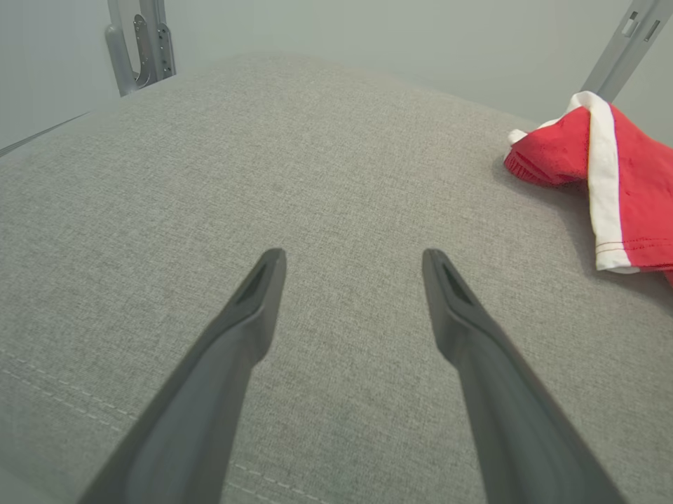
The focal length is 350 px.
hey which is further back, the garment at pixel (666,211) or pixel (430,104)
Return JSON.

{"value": "pixel (430,104)"}

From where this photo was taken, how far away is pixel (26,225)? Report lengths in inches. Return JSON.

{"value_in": 7.7}

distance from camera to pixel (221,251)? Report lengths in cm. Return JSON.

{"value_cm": 19.7}

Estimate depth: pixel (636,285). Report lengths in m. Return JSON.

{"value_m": 0.219}

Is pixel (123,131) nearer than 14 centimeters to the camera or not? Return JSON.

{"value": false}

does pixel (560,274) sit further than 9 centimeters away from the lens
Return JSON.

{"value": true}

